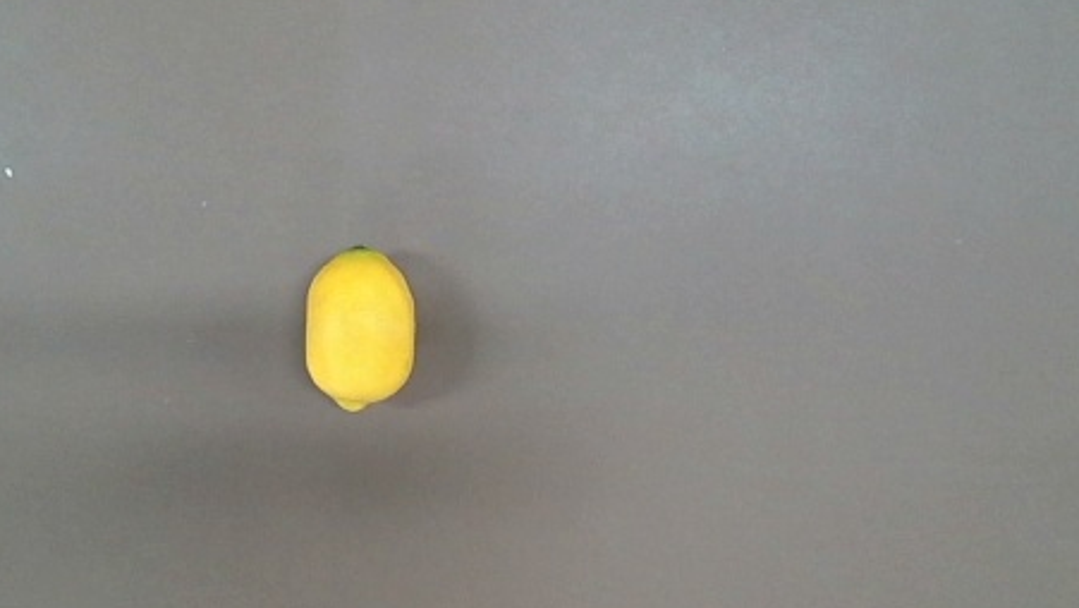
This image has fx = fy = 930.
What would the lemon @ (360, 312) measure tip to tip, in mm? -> ~91 millimeters
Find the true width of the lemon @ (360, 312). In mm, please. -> ~59 millimeters
